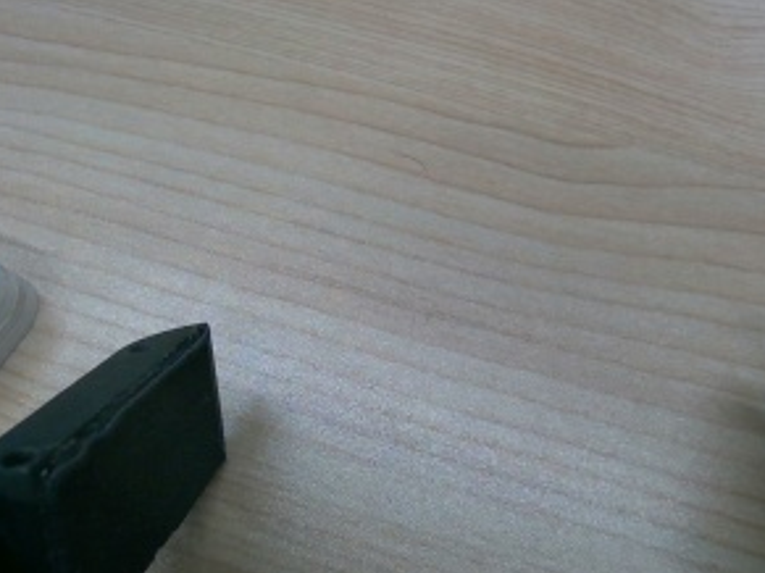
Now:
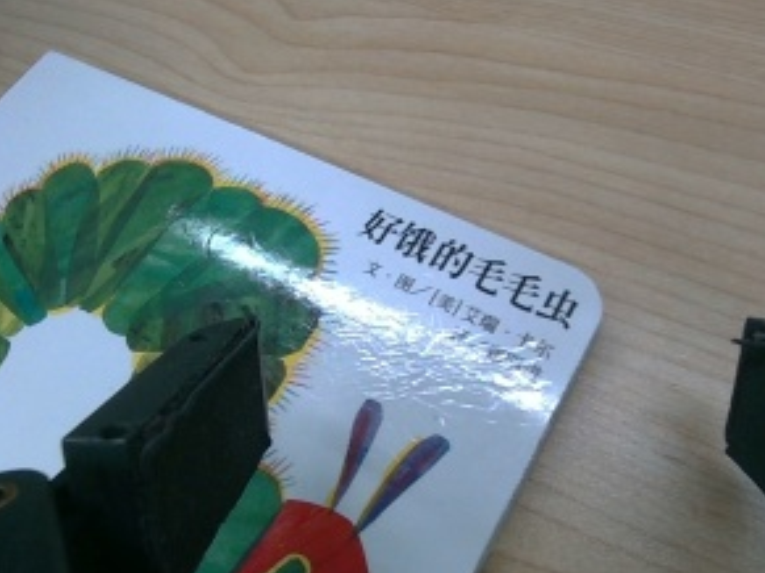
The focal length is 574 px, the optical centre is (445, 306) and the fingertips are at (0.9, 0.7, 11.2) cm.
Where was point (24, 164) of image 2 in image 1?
out of view
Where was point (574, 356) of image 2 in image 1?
out of view
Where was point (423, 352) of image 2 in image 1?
out of view
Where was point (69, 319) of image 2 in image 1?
out of view
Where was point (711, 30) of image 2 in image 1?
[249, 7]
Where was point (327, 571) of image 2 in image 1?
out of view
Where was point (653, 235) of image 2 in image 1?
[121, 213]
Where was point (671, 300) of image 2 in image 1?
[120, 281]
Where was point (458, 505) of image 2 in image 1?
out of view
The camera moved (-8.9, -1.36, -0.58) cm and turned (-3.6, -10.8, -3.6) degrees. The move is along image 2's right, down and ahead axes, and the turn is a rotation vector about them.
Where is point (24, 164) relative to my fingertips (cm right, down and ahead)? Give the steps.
Same point in image 1: out of view, so can't triangulate
Estimated depth ≈ 15.4 cm
Right of the camera = (x − centre x) × depth ÷ focal length = (24 − 445) × 15.4 ÷ 574 = -11.3 cm
Down from the camera = (y − centre y) × depth ÷ focal length = (164 − 306) × 15.4 ÷ 574 = -3.8 cm
From the fingertips = (right, down, depth) − fingertips = (-11.3, -3.8, 15.4) − (0.9, 0.7, 11.2) = (-12.2, -4.5, 4.2) cm
If I closed now, would that point be between the fingertips? no
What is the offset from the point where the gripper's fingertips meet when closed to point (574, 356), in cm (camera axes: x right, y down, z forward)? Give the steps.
Same point in image 1: out of view, so can't triangulate
Estimated depth ≈ 11.2 cm
Right of the camera = (x − centre x) × depth ÷ focal length = (574 − 445) × 11.2 ÷ 574 = 2.5 cm
Down from the camera = (y − centre y) × depth ÷ focal length = (356 − 306) × 11.2 ÷ 574 = 1.0 cm
From the fingertips = (right, down, depth) − fingertips = (2.5, 1.0, 11.2) − (0.9, 0.7, 11.2) = (1.6, 0.3, 0.0) cm
If I closed now, would that point be between the fingertips? yes
